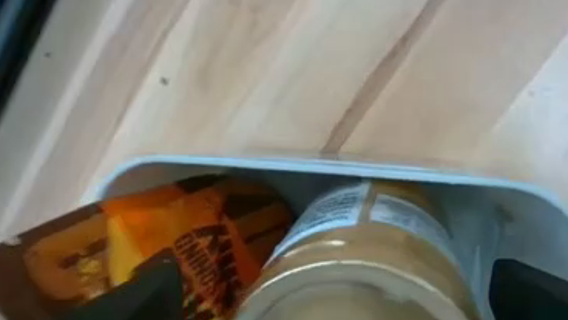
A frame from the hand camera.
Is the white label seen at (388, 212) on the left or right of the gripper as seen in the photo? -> My answer: right.
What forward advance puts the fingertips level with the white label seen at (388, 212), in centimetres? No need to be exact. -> 2 centimetres.
